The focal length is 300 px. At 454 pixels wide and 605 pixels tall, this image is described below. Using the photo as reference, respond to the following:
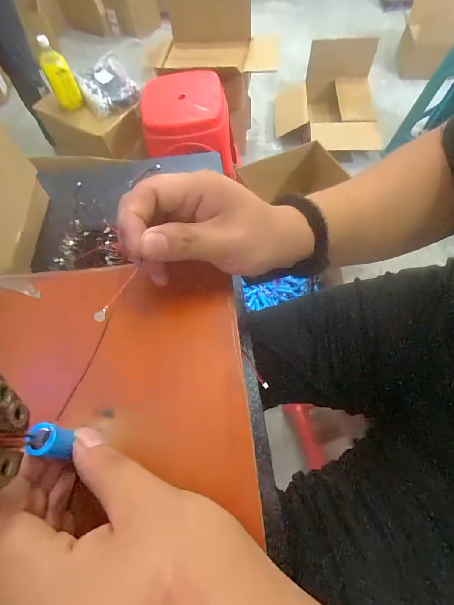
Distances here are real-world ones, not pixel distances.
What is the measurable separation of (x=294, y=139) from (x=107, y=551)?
1528 millimetres

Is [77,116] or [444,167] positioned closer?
[444,167]

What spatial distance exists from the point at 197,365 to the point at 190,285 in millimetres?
60

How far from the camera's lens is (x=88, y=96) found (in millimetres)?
1005

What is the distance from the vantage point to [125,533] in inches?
4.41

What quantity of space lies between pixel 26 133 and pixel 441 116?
1.867m

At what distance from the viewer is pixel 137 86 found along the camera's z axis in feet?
3.275

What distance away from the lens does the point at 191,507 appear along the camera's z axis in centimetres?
12.8

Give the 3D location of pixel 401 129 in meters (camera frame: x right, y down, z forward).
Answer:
(0.735, -0.730, 1.246)

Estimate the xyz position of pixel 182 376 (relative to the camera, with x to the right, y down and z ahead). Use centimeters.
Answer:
(-3.2, 5.2, 20.9)

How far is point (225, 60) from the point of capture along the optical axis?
3.946 ft

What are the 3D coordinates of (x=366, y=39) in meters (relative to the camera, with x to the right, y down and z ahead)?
(0.619, -1.166, 1.311)

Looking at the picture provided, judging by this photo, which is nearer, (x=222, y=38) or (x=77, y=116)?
(x=77, y=116)

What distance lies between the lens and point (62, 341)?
21.8 centimetres

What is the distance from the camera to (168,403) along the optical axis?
0.199m

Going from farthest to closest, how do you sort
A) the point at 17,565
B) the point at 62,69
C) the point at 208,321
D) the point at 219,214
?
1. the point at 62,69
2. the point at 208,321
3. the point at 219,214
4. the point at 17,565

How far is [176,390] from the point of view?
20.4 cm

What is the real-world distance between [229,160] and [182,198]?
38.05 inches

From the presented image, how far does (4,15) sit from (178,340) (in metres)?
1.407

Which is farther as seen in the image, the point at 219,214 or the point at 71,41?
the point at 71,41

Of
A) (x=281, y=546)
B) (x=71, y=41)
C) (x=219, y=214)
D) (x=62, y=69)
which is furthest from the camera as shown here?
(x=71, y=41)

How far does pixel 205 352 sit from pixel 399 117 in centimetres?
189.1

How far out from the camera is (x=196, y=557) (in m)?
0.111
